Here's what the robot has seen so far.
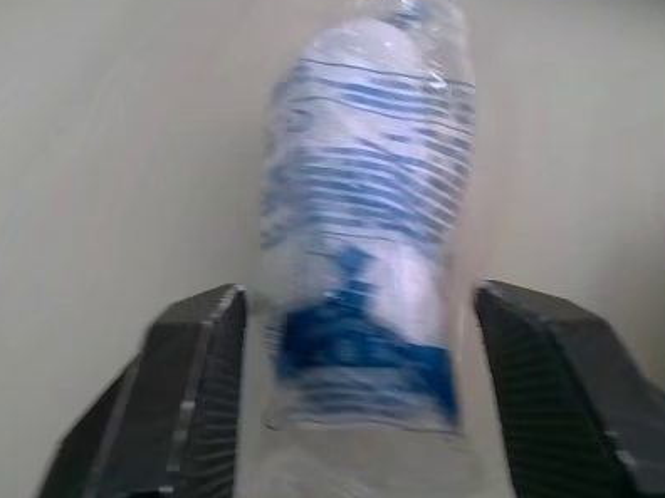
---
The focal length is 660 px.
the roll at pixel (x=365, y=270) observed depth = 103 mm
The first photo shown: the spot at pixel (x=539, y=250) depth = 129 mm
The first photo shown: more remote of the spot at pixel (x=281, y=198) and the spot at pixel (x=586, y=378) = The spot at pixel (x=281, y=198)
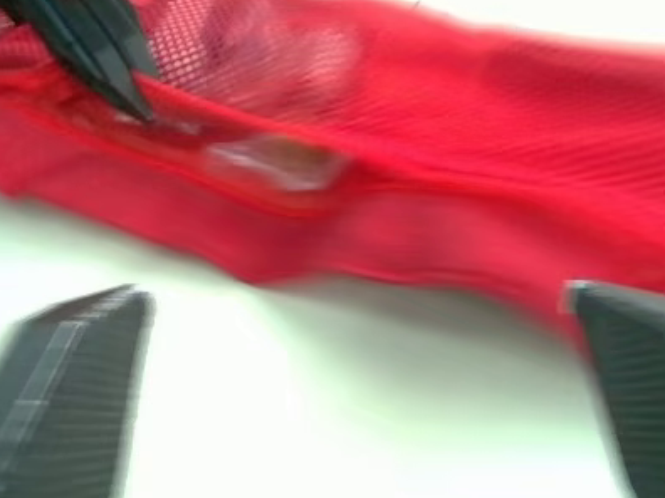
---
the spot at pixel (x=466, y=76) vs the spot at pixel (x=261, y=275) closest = The spot at pixel (x=261, y=275)
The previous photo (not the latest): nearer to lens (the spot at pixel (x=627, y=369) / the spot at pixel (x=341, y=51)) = The spot at pixel (x=627, y=369)
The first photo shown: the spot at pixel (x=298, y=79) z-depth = 123 mm
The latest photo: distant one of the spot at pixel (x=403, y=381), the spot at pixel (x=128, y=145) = The spot at pixel (x=128, y=145)
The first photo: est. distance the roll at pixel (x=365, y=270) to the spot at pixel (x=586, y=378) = 41 mm
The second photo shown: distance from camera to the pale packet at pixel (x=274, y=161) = 257 mm
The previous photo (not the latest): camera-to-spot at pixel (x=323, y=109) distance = 118 mm
